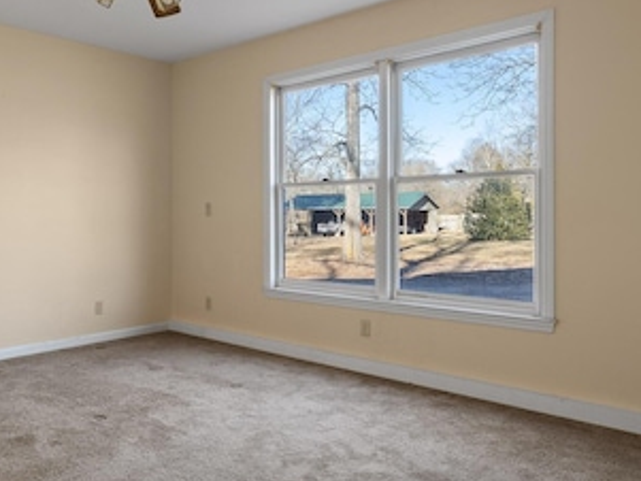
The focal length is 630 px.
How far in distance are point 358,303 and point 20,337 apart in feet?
8.81

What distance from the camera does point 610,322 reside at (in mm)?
3819

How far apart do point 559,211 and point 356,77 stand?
1.77m

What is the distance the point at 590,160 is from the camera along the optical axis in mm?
3831

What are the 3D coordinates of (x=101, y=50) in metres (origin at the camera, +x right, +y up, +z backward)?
(-1.96, 1.71, -5.29)

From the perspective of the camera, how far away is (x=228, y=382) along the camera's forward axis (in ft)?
14.1

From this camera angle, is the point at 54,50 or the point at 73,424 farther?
the point at 54,50

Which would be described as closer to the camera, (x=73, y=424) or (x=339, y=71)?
(x=73, y=424)

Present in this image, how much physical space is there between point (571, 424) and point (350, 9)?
3.03 metres

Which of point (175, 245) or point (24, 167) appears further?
point (175, 245)

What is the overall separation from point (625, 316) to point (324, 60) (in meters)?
2.62

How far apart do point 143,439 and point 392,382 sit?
6.39ft

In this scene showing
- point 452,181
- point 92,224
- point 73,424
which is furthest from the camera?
point 92,224

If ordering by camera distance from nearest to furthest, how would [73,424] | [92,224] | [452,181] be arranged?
[73,424]
[452,181]
[92,224]

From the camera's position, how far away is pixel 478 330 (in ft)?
14.0

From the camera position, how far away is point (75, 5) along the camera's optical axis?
4.15 m

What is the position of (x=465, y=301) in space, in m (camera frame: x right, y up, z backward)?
(0.91, -0.39, -4.43)

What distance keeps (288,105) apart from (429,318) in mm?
2103

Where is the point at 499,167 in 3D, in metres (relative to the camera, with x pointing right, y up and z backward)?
(1.09, 0.48, -4.26)

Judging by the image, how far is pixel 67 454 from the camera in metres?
2.90

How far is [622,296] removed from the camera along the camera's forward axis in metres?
3.78

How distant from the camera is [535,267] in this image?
4136 mm

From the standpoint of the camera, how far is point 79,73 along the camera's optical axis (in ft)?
16.7
